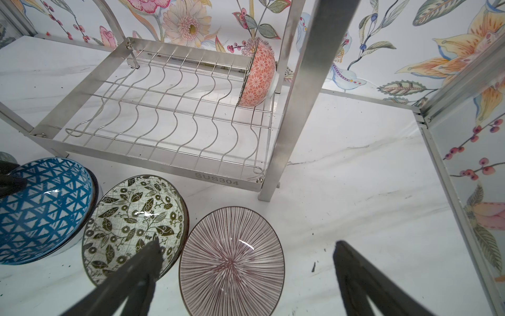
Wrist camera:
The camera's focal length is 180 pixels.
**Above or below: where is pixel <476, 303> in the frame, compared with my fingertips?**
In the frame, pixel <476, 303> is below the fingertips.

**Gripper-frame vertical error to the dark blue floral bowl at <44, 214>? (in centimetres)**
It's 10.1 centimetres down in the gripper's frame.

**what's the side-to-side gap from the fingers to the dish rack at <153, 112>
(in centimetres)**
19.8 centimetres left, more or less.

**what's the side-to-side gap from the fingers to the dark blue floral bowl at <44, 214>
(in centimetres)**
28.2 centimetres left, more or less.

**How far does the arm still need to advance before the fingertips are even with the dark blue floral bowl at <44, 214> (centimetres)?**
That'd be 12.5 centimetres.

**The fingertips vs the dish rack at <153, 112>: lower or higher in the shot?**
In the shot, the fingertips appear lower than the dish rack at <153, 112>.

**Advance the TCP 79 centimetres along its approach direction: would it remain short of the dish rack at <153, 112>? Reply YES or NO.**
NO.

